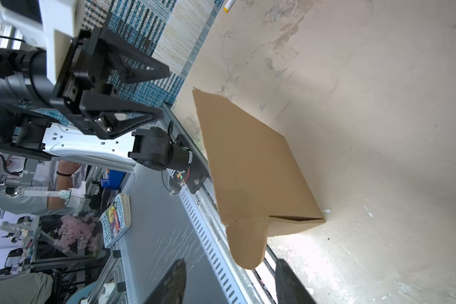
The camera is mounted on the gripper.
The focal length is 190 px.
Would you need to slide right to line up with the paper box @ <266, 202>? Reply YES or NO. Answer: YES
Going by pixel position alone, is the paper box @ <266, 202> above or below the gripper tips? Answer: above
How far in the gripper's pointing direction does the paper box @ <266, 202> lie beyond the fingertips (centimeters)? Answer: 8.6
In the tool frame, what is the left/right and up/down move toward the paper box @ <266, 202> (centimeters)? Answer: right: 3.8, down: 2.5
